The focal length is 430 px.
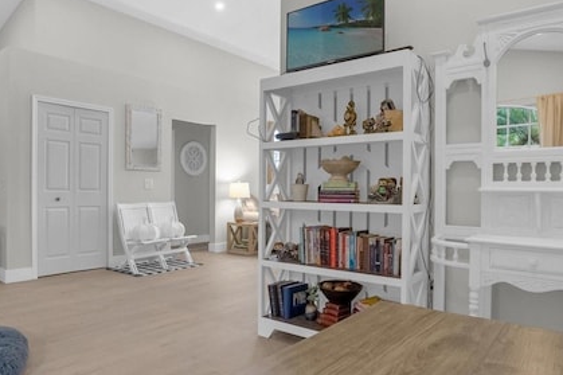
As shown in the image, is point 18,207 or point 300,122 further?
point 18,207

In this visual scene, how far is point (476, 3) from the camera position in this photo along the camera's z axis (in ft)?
7.93

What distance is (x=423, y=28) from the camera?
2.60 m

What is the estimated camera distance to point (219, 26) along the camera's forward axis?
19.9ft

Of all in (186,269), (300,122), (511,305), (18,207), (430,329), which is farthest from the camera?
(186,269)

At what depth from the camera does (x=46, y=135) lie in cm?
461

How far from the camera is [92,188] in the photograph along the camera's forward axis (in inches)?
199

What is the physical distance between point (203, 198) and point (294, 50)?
16.5ft

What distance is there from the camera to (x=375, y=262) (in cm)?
253

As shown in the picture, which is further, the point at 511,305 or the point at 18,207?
the point at 18,207

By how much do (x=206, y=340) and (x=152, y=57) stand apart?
14.3 feet

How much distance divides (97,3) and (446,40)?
4467 millimetres

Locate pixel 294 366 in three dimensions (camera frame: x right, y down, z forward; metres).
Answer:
(0.02, 0.28, 0.69)

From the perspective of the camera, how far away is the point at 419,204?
2473 millimetres

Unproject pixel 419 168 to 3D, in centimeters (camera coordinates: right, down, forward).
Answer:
(78, -11, 247)

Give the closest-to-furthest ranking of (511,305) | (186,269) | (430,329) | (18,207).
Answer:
(430,329) < (511,305) < (18,207) < (186,269)

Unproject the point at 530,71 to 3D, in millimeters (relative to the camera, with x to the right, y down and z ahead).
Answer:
(1281, -600, 2265)

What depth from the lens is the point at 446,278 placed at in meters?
2.56

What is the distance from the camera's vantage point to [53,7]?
16.0 feet

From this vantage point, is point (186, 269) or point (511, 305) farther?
point (186, 269)

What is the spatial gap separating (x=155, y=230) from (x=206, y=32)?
2.93 metres

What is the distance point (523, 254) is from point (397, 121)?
0.92m

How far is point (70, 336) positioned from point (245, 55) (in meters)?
5.35
